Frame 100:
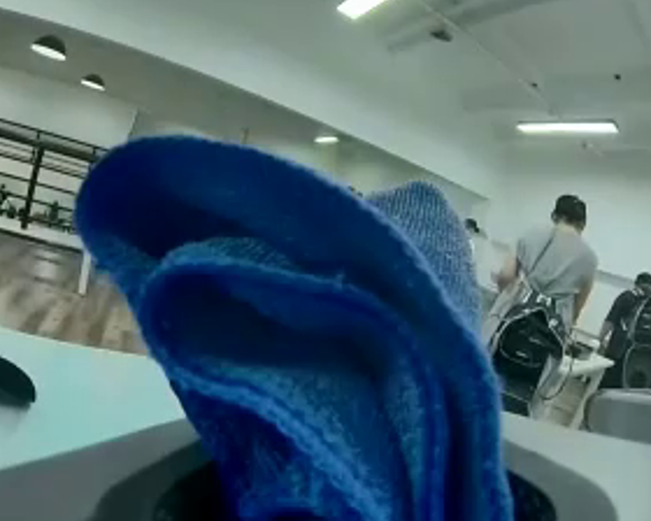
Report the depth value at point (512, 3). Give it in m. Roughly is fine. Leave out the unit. 2.4
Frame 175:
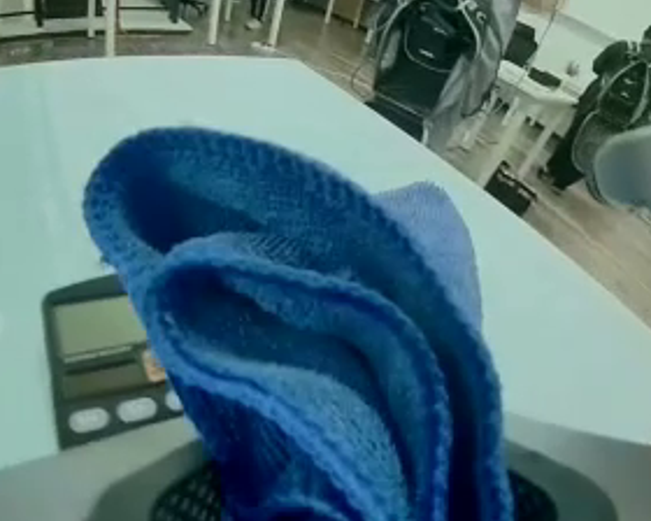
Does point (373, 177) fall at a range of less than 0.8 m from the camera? Yes
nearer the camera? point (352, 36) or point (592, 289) point (592, 289)
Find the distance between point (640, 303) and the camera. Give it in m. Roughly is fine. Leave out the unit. 1.9
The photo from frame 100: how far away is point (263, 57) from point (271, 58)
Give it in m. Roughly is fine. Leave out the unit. 0.1
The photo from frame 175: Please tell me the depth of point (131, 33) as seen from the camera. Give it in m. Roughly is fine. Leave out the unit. 2.7
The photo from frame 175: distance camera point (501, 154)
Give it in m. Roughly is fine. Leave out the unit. 1.8
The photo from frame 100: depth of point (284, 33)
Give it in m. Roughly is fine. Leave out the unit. 3.5
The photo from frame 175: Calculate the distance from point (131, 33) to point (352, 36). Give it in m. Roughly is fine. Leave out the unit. 3.5
